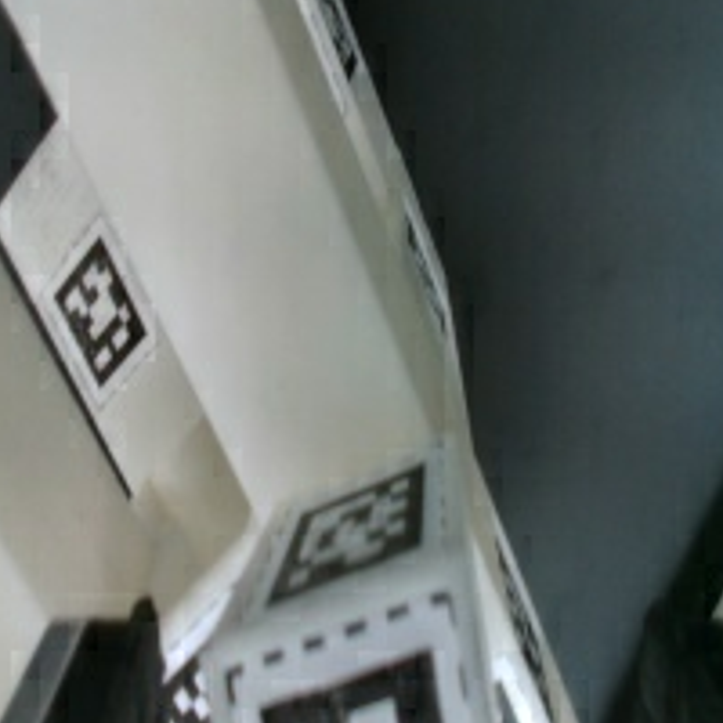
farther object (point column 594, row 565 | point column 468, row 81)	Point column 594, row 565
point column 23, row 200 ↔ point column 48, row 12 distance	4.8 in
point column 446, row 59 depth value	7.1 in
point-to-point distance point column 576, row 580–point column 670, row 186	3.4 in
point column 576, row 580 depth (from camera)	8.5 in
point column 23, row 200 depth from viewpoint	7.6 in
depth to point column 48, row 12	3.5 in
